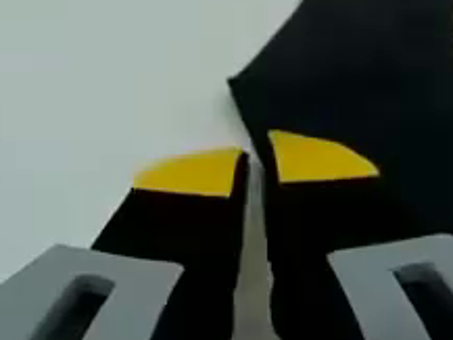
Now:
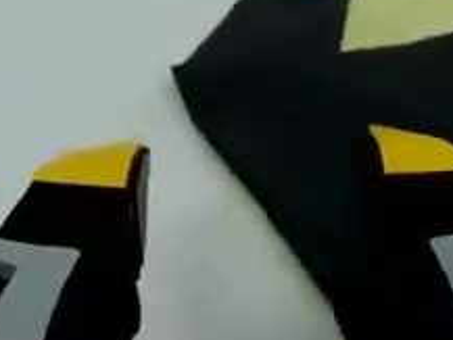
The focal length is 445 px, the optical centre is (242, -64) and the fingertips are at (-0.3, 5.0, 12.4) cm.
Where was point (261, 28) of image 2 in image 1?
[346, 14]
